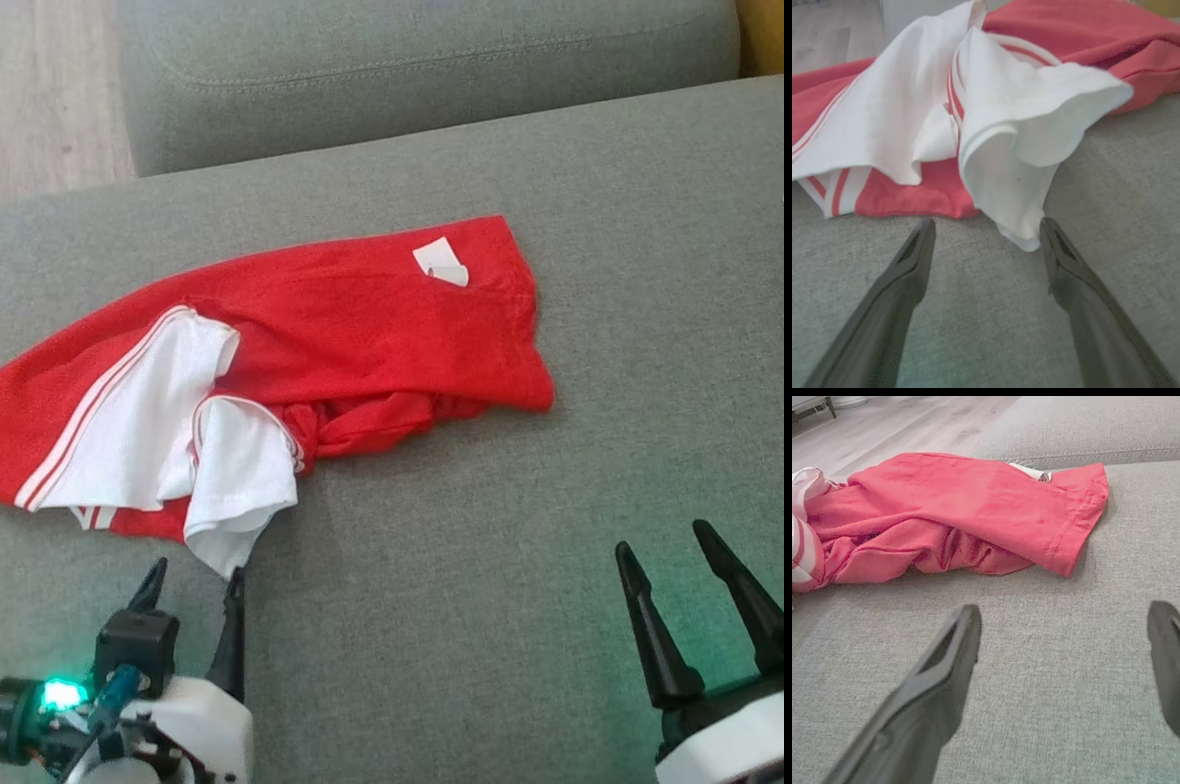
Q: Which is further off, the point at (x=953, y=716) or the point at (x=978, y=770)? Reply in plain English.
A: I think the point at (x=978, y=770).
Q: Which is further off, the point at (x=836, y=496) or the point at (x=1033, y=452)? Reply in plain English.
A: I think the point at (x=1033, y=452).
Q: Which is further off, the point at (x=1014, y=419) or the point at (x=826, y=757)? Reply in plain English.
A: I think the point at (x=1014, y=419).
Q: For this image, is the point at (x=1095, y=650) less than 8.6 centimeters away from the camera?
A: nope
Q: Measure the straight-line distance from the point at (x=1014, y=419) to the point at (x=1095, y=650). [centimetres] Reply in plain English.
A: Approximately 59.9 centimeters.
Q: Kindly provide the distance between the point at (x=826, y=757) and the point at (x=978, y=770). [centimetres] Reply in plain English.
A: ~6.9 centimeters
